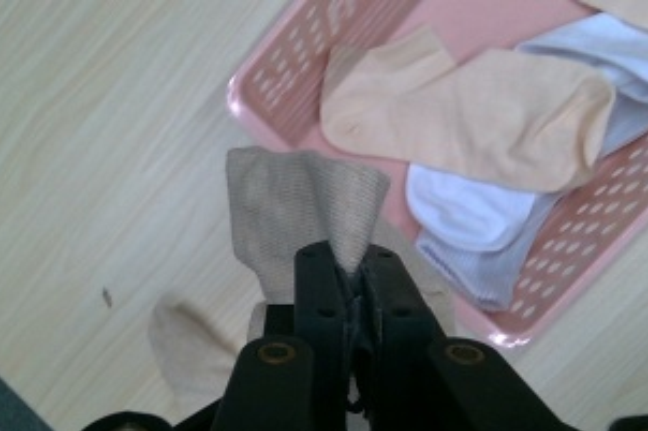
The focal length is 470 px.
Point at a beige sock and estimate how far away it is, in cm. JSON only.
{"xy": [501, 119], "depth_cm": 29.4}
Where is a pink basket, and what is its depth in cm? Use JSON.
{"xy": [608, 209], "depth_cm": 26.4}
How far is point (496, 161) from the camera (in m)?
0.298
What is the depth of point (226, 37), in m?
0.334
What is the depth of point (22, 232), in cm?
36.1
